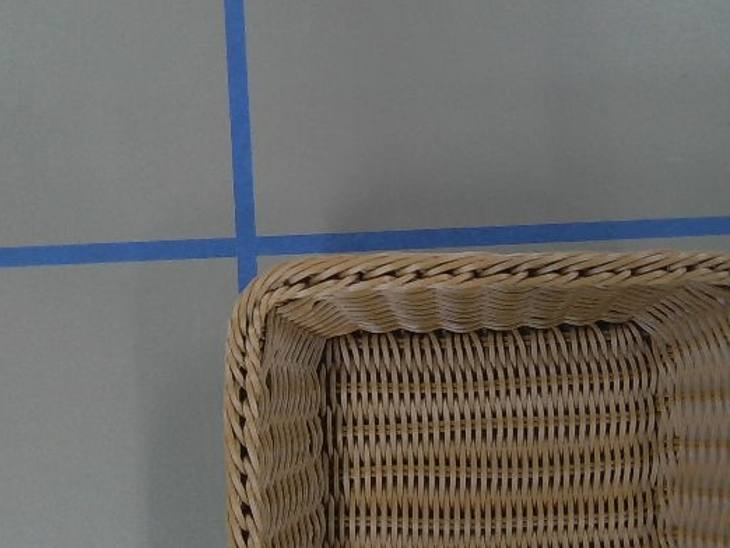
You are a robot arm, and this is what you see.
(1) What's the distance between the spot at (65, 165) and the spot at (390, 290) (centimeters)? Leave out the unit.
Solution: 18.7
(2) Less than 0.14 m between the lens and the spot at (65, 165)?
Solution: no
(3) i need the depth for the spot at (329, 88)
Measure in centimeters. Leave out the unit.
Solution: 34.3
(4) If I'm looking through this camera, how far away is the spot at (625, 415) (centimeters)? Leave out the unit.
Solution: 32.2
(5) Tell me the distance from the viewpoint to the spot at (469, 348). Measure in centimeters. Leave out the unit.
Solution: 32.5
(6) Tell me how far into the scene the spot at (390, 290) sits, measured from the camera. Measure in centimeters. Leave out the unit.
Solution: 27.6
